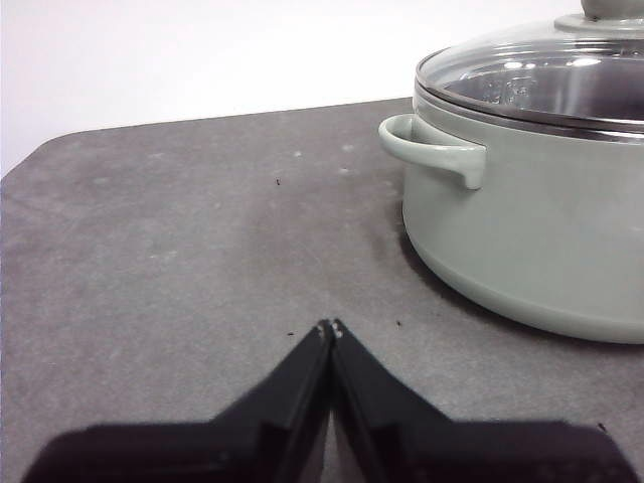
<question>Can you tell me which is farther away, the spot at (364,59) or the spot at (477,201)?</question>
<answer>The spot at (364,59).</answer>
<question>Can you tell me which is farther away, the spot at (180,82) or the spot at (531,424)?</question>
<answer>The spot at (180,82).</answer>
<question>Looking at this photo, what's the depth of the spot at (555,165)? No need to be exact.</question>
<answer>22 centimeters.</answer>
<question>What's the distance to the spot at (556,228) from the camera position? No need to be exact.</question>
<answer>23 centimeters.</answer>
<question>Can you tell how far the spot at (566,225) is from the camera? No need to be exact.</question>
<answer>23 centimeters.</answer>
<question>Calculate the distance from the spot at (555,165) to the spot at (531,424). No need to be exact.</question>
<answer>19 centimeters.</answer>
